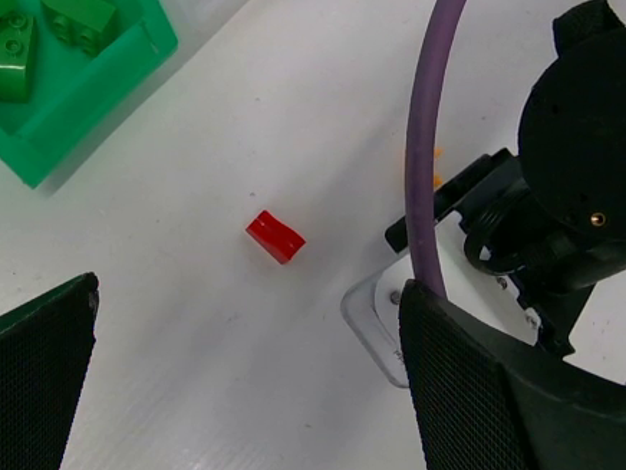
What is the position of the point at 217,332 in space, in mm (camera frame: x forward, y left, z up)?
(327, 56, -57)

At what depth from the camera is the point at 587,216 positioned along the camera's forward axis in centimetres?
16.3

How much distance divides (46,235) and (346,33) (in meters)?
0.242

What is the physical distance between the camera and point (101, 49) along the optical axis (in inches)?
12.57

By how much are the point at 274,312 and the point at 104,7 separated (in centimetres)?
20.3

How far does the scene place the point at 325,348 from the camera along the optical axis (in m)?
0.346

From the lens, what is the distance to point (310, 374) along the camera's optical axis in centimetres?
34.0

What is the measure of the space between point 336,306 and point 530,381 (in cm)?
27.1

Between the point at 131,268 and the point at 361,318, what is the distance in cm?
16.4

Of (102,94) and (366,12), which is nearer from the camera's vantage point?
(102,94)

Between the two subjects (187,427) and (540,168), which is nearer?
(540,168)

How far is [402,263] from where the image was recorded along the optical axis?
0.679 ft

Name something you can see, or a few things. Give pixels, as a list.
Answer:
- purple cable (431, 118)

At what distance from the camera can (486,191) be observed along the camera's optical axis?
26.0cm

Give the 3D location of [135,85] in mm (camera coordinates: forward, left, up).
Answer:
(313, 102, 86)

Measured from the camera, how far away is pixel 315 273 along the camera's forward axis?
353mm

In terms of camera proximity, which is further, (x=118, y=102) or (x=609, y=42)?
(x=118, y=102)

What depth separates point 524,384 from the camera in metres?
0.082
